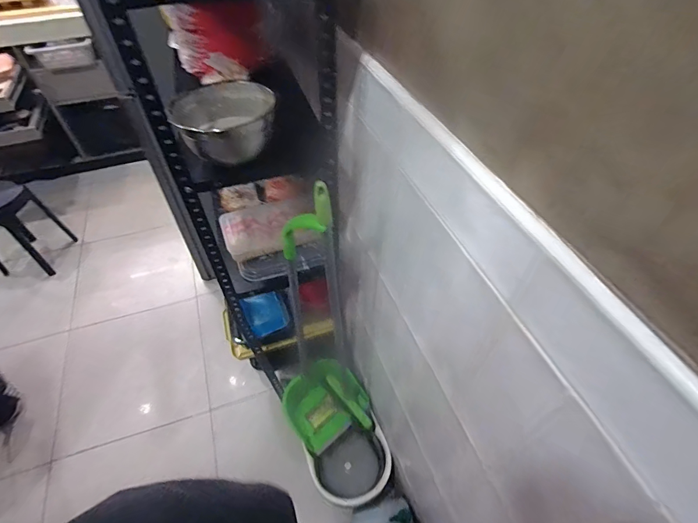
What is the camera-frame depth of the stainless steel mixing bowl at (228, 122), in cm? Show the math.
Opposite edges: (167, 115), (274, 115)
Physical span across the view: about 20.0 cm
Span in the image = 274 - 167 = 107 px
Focal length: about 370 px
Depth = focal length * physical span / span in the image = 370 * 20.0 / 107 = 69.2 cm
